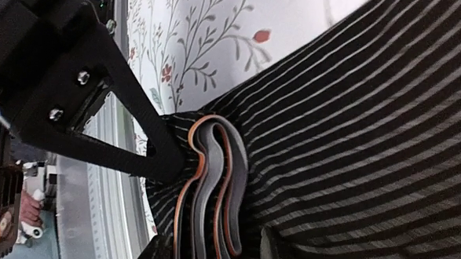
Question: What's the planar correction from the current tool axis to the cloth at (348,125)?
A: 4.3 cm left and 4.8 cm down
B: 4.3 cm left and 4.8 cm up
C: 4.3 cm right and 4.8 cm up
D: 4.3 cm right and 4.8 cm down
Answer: C: 4.3 cm right and 4.8 cm up

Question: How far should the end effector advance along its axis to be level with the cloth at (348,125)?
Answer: 0.7 cm

